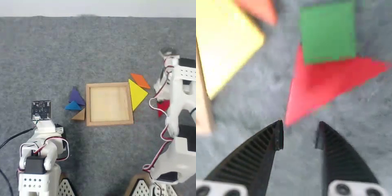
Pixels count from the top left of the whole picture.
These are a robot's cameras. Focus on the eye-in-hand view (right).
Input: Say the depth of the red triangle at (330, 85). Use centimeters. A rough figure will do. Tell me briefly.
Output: It's about 15 cm away.
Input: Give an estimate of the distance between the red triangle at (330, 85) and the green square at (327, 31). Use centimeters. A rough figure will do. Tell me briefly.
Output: They're about 4 cm apart.
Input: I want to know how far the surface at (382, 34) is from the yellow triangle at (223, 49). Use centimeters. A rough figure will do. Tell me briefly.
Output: I get 12 cm.
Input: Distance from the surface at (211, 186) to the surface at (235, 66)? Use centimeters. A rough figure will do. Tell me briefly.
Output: Approximately 10 cm.
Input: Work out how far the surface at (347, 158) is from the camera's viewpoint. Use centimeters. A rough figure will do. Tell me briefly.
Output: I'd estimate 9 cm.
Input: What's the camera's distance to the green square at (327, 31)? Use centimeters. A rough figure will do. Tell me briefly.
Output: I'd say 13 cm.
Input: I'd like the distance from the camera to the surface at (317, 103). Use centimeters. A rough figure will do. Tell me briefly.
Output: 16 cm or so.
